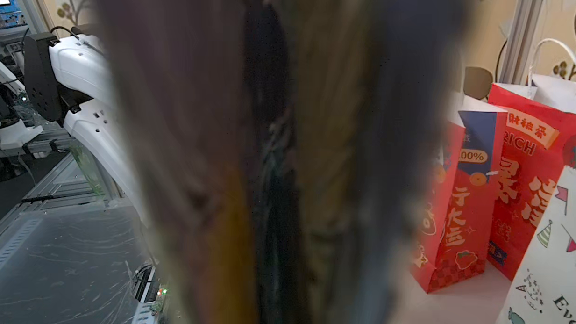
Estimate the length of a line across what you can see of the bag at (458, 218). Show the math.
Actual size ≈ 27.0 cm
Edge pixels: (444, 286), (484, 102)
Apparent size = √((484 - 444)² + (286 - 102)²) = 188 px
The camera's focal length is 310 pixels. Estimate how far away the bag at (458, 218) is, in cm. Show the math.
Distance from the camera = focal length · actual size / apparent size = 310 · 27.0 / 188 = 44.5 cm
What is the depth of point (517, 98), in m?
0.435
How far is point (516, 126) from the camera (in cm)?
44.7
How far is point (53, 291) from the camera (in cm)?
60.3
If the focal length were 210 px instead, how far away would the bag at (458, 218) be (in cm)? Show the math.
Distance from the camera = focal length · actual size / apparent size = 210 · 27.0 / 188 = 30.2 cm
